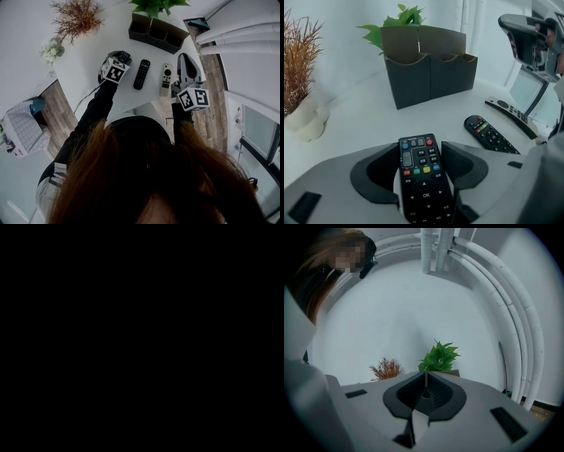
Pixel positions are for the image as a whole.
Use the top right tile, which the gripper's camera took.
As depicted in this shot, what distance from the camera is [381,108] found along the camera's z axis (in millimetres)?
172

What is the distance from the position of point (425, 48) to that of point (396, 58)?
76 millimetres

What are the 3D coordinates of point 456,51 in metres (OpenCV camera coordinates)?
(0.097, -0.174, 0.192)

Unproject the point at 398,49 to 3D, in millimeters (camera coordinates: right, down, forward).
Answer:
(-55, -133, 138)

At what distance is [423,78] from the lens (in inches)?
6.06

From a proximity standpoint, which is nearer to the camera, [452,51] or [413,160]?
[413,160]

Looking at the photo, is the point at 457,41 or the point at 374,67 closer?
the point at 457,41

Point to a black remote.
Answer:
[423, 183]

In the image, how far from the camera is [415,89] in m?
0.16

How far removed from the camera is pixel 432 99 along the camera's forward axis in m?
0.20

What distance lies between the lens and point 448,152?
8.0 cm

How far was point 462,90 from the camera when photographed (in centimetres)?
21.8

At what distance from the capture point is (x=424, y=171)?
8.3 centimetres

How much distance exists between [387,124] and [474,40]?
855 millimetres

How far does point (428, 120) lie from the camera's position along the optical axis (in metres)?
0.15

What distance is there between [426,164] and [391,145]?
1.84 inches

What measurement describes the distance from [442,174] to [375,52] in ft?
1.51

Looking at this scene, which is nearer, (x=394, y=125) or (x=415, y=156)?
(x=415, y=156)
